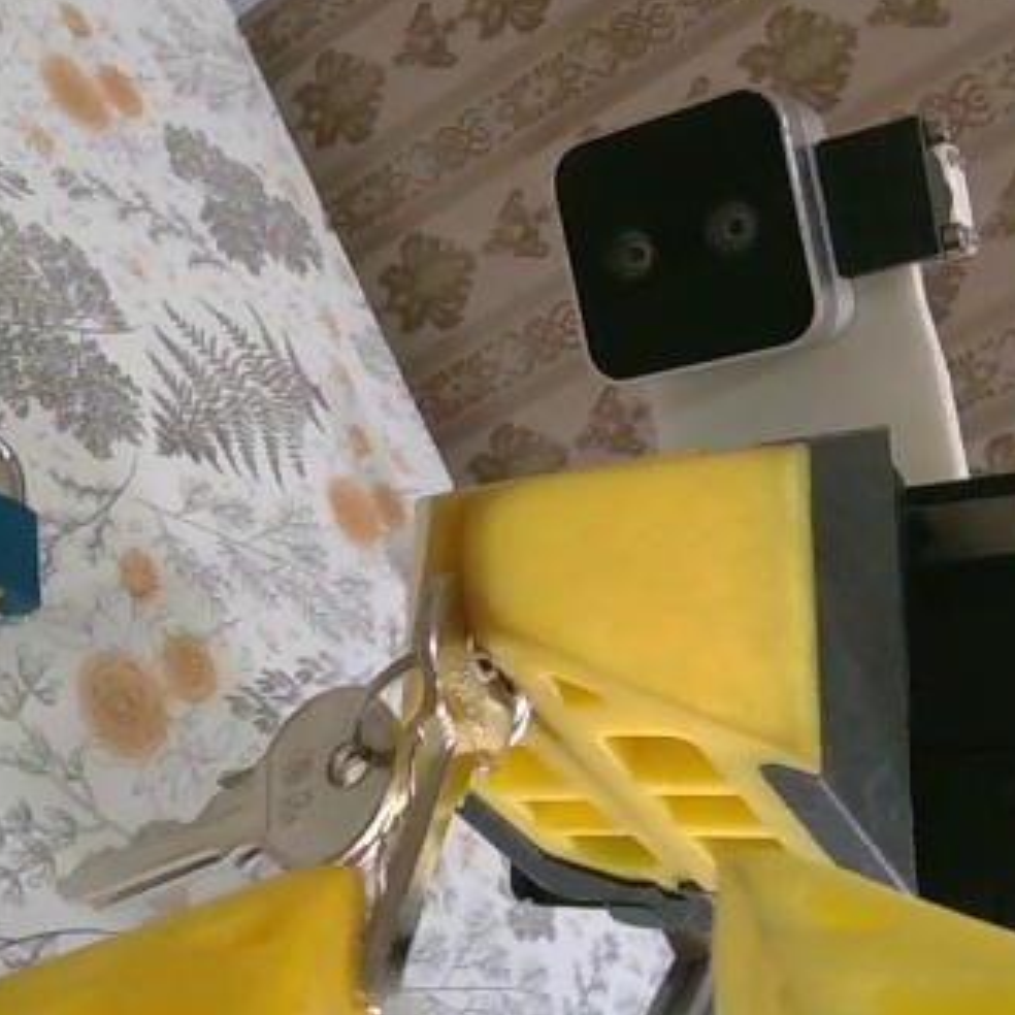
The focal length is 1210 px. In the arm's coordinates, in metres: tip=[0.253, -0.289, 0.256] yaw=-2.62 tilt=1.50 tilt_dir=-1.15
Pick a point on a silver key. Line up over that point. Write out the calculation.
Silver key: at (310, 806)
Spot straight below the gripper: left of the image
Gap right in the image ≈ -0.004 m
Gap up in the image ≈ 0.021 m
Image right, in the arm's axes = (cos(yaw), sin(yaw)) = (cos(-2.62), sin(-2.62)) = (-0.867, -0.498)
Image up, in the arm's axes = (-sin(yaw), cos(yaw)) = (0.498, -0.867)
Move = gap right · image right + gap up · image up = -0.004 · (-0.867, -0.498) + 0.021 · (0.498, -0.867) = (0.014, -0.016) m
Goal = tip + move = (0.253, -0.289) + (0.014, -0.016) = (0.267, -0.305) m
Length of the move = √(0.014² + (-0.016)²) = 0.021 m
Lined up to begin with (within 0.02 m)? 0.021 ≥ 0.02, so no
